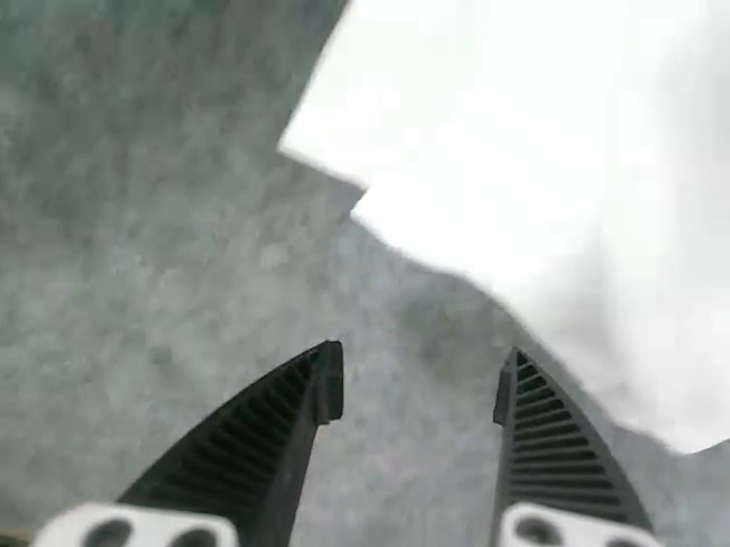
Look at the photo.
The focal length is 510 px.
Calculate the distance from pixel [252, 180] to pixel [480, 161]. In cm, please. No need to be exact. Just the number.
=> 6
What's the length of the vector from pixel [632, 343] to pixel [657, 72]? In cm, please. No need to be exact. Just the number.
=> 8
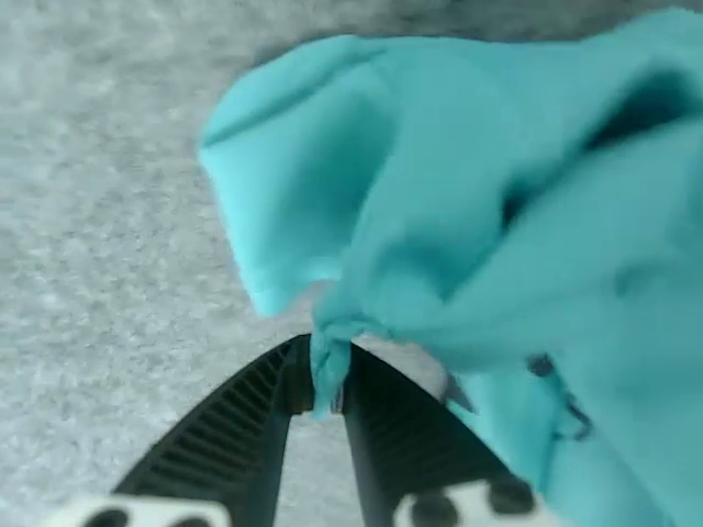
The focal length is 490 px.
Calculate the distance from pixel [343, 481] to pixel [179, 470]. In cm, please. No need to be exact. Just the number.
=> 12
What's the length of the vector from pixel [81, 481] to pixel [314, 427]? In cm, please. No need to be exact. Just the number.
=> 9
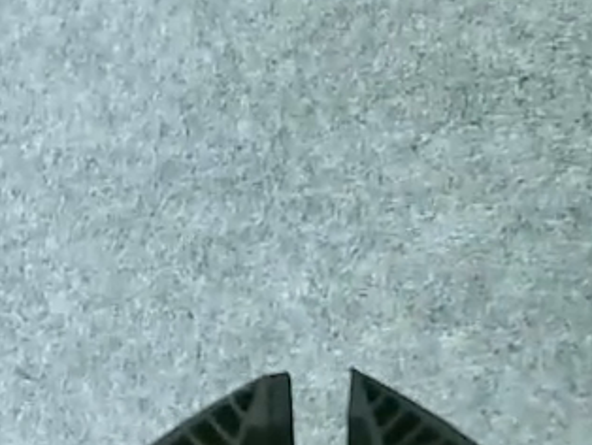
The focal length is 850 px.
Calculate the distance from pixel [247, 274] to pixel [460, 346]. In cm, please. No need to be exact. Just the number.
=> 7
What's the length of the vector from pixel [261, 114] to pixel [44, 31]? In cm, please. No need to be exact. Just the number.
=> 12
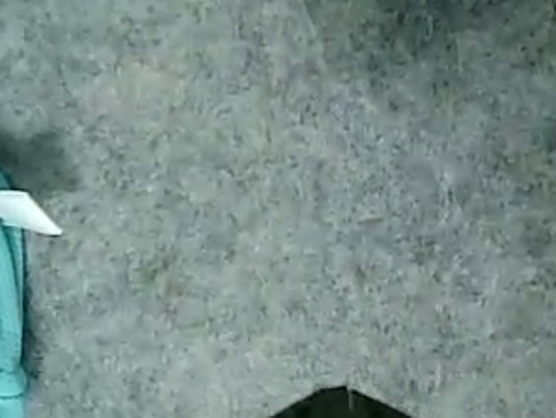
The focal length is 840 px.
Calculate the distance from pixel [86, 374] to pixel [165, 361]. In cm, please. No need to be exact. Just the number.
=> 2
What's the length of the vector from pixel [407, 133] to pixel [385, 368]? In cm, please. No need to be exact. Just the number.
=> 6
